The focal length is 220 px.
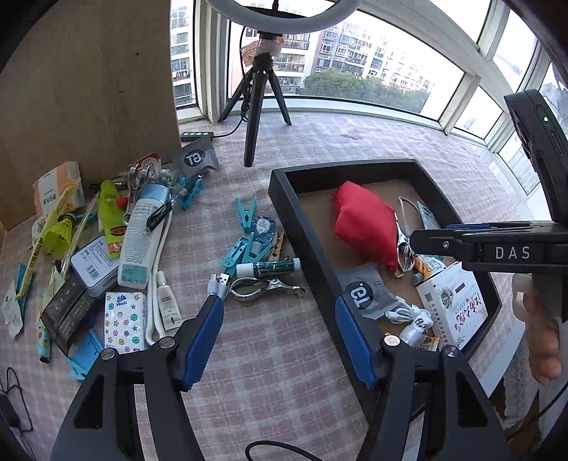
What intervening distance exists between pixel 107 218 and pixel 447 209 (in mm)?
563

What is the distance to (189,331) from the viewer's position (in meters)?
0.08

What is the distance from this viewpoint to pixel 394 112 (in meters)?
0.56

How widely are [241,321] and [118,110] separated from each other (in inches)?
14.05

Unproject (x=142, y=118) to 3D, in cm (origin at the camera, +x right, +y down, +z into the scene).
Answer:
(-21.5, -19.1, 25.1)

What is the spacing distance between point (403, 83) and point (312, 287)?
0.69 m

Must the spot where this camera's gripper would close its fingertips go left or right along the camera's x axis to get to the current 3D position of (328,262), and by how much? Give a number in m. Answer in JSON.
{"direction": "right", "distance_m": 0.049}

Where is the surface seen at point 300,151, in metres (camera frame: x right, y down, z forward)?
(0.037, -0.167, 0.384)

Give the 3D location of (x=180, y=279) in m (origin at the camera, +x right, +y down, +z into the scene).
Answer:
(-0.121, 0.047, 0.240)

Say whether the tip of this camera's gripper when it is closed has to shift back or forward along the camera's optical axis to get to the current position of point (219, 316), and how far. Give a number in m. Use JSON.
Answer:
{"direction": "back", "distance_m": 0.029}

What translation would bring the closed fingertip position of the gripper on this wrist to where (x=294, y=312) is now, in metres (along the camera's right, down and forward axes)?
(0.016, 0.048, 0.110)

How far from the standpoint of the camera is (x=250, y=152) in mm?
333

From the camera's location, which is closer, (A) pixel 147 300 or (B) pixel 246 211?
(A) pixel 147 300

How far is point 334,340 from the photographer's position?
22.4 cm

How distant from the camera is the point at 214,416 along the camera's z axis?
16.9 centimetres

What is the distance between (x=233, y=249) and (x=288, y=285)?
0.08m

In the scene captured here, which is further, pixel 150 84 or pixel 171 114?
pixel 171 114

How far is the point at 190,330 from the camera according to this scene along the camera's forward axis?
7.9 cm

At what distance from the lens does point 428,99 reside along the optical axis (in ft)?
1.75

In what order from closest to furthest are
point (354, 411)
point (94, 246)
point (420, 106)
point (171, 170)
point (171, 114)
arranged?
point (354, 411) → point (94, 246) → point (171, 114) → point (171, 170) → point (420, 106)

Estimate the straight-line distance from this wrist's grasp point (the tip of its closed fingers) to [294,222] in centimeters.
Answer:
12.8

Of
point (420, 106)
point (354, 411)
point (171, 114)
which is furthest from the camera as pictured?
point (420, 106)

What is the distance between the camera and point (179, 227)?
27.4 cm

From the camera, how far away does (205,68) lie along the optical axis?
0.30 meters

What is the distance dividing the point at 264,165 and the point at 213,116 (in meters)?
0.18

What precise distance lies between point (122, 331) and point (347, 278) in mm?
271
